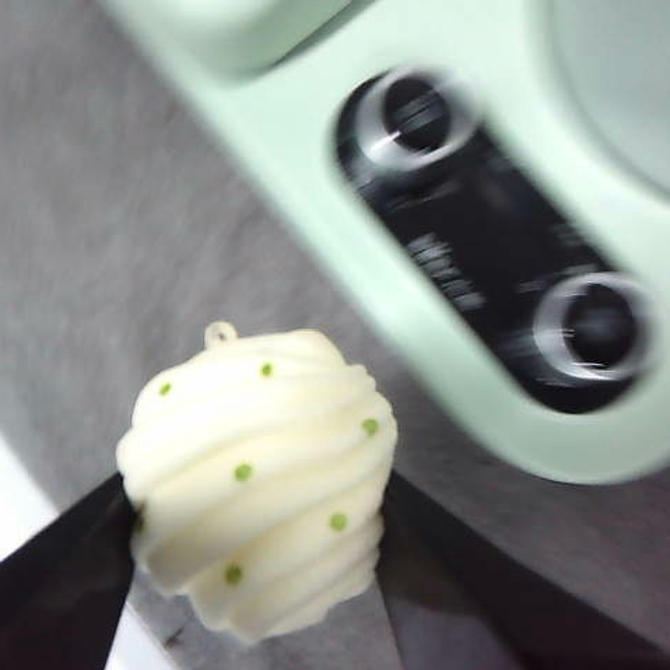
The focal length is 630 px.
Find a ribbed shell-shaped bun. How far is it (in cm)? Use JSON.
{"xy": [255, 455], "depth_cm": 10.5}
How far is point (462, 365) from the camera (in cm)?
20.3
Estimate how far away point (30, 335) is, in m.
0.271
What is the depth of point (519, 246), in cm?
20.4
